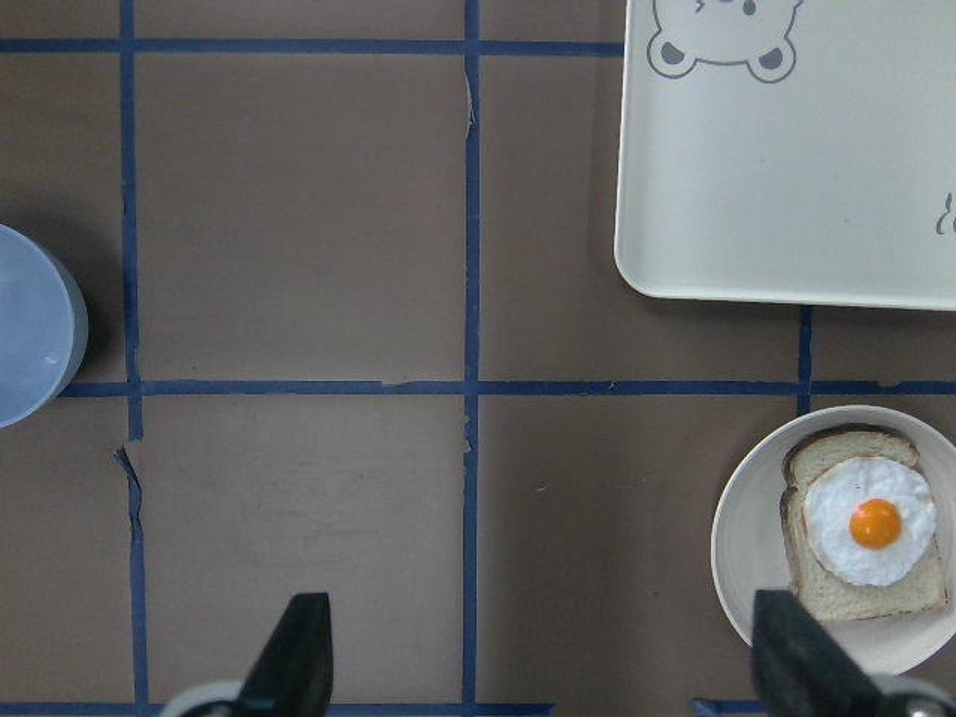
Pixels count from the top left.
Check the distance from my fingertips to the tray at (x=787, y=165). (in millimeters)

432

